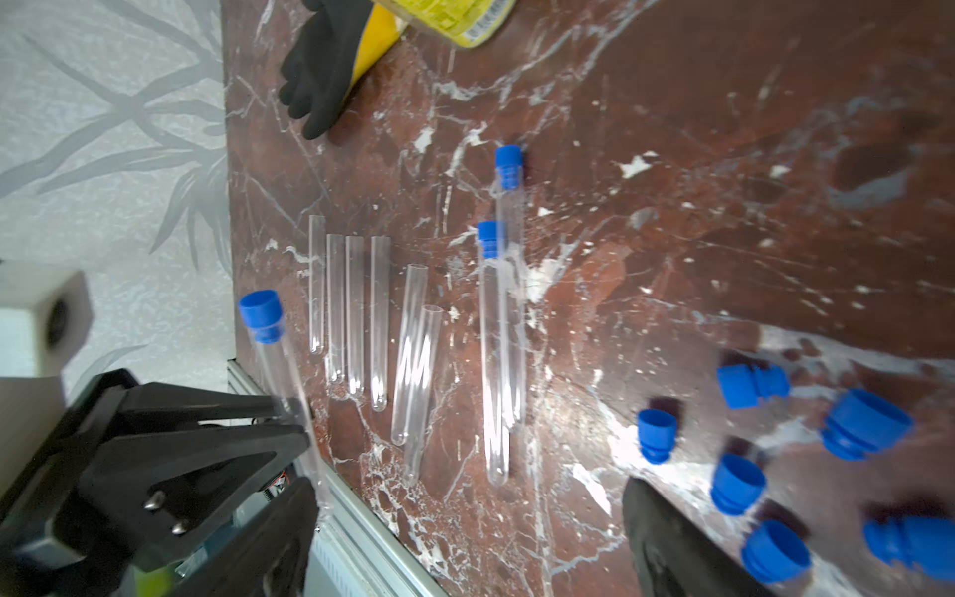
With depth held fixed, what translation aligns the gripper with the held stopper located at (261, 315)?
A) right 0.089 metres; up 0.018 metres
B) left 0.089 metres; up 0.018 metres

B

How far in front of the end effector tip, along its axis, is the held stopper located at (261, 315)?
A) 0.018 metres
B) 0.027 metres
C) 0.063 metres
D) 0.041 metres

C

